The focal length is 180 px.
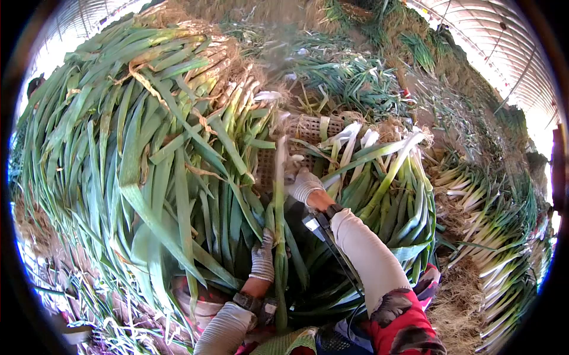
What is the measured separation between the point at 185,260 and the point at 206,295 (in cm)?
11.1

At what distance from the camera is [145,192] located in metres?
0.247

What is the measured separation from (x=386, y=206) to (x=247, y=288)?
443 mm

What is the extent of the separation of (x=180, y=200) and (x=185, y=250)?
0.099 m

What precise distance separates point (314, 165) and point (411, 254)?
0.433 metres

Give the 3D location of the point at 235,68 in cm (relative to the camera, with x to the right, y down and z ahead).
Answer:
(-20.4, -40.5, 62.2)

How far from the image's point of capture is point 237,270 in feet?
1.348

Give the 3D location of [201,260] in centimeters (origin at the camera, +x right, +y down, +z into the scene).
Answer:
(-17.6, 18.4, 31.0)

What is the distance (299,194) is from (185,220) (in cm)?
27.0

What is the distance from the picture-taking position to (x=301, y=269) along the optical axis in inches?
16.85

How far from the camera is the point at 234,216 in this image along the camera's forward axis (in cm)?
42.1

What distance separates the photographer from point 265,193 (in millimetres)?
592

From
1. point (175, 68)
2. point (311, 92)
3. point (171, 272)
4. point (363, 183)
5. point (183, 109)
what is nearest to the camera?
point (175, 68)

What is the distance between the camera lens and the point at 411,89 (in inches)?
56.57

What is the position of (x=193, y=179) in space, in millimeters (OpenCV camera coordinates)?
(-216, 21, 381)

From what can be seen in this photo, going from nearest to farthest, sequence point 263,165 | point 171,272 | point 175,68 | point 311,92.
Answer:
1. point 175,68
2. point 171,272
3. point 263,165
4. point 311,92

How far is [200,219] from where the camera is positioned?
37.3 centimetres

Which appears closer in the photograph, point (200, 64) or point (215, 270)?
point (200, 64)

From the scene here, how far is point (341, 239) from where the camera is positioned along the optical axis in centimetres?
35.5

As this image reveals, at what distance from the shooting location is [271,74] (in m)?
1.268

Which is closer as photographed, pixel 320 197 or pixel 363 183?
pixel 320 197

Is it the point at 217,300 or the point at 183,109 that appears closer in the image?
the point at 217,300

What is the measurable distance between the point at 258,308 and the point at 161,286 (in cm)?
20.7
